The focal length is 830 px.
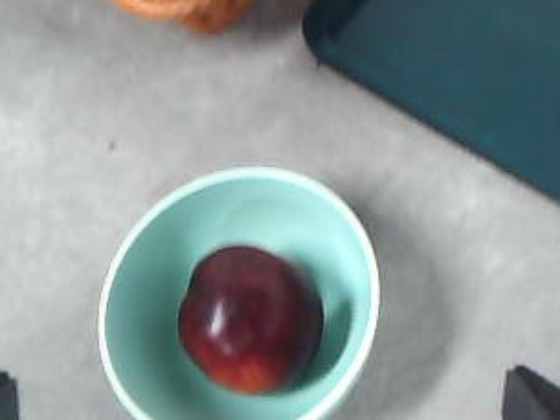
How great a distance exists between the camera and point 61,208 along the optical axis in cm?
45.3

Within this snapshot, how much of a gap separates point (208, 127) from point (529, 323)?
0.196 m

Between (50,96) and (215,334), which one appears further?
(50,96)

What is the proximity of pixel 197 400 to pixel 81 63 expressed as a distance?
0.760 feet

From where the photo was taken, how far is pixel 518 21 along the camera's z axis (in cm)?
42.2

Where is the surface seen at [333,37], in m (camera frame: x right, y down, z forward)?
(0.029, -0.094, 0.449)

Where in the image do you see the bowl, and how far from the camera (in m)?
(140, 265), 0.378 m

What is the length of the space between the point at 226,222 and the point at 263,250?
3.7 cm

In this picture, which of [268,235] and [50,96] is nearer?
[268,235]

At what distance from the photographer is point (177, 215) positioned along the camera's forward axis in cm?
38.1

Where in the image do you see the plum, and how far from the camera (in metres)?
(250, 320), 0.336 metres

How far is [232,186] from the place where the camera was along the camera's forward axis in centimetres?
37.7

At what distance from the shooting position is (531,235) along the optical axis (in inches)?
14.78

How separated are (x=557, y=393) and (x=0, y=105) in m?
0.446

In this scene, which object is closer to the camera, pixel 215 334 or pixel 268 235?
pixel 215 334

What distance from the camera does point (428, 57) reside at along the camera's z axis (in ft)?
1.401

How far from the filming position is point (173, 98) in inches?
18.30

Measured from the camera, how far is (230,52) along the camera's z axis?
1.534 ft

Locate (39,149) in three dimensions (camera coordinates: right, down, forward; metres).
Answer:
(-0.139, -0.035, 0.475)
